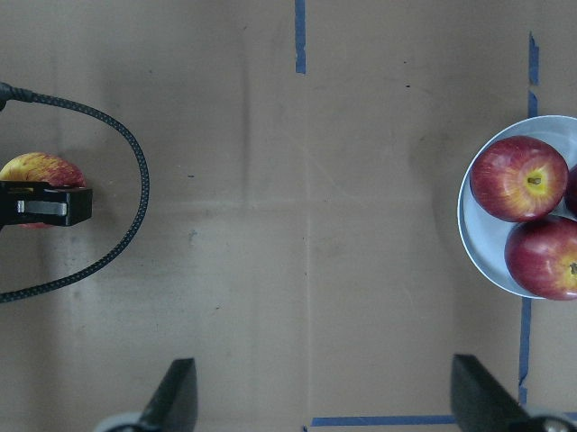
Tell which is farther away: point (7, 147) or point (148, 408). point (7, 147)
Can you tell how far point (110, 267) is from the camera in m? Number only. 0.443
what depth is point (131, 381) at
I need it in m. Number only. 0.454
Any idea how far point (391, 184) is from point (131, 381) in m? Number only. 0.350
